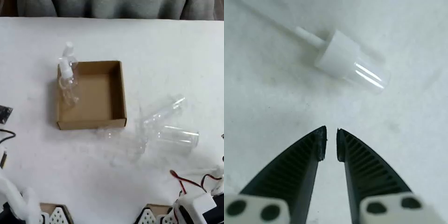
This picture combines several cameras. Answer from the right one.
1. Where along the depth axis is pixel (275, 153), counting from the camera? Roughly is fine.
That's 17 centimetres.
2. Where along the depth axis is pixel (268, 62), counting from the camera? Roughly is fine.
That's 14 centimetres.
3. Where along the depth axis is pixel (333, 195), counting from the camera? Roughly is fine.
That's 20 centimetres.
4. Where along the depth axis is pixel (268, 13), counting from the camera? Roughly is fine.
That's 12 centimetres.
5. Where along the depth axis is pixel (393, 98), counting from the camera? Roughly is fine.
That's 15 centimetres.
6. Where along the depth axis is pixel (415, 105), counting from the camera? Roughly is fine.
That's 16 centimetres.
